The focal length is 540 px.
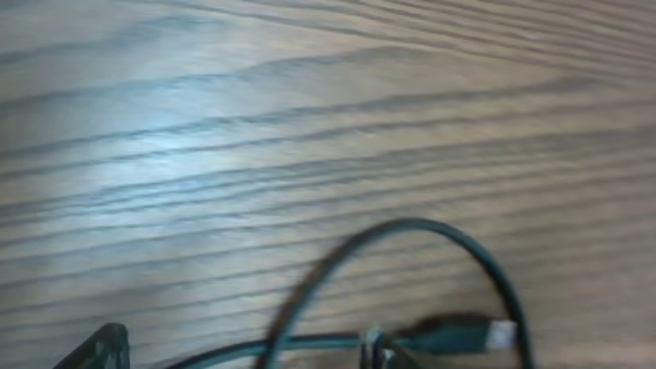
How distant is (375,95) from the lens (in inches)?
8.13

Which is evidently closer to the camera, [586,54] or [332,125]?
[332,125]

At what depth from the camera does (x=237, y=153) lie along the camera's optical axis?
180 millimetres

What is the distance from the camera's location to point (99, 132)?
15.8cm

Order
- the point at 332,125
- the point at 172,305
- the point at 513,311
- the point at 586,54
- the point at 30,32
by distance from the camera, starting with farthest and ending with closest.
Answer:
the point at 586,54
the point at 513,311
the point at 332,125
the point at 172,305
the point at 30,32

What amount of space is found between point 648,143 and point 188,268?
0.230 metres

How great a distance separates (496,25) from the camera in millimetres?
235

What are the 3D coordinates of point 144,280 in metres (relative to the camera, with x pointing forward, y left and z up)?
(0.165, 0.058, -0.030)

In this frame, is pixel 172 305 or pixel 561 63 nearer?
pixel 172 305

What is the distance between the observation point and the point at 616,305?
0.889 feet

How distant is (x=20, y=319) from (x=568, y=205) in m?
0.224

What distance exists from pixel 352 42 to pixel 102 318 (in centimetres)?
12.9

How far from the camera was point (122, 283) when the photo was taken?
0.162 m

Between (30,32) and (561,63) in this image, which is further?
(561,63)

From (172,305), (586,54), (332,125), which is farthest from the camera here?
(586,54)

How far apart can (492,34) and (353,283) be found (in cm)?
11.9

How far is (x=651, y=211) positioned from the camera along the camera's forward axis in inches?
11.13

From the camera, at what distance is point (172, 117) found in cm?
16.9

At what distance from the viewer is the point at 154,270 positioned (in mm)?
167

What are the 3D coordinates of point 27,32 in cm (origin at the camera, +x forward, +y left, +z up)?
(14.8, 8.9, 4.5)

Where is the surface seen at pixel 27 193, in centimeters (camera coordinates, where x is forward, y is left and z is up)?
(14.8, 8.8, -0.3)

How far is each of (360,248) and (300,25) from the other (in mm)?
84
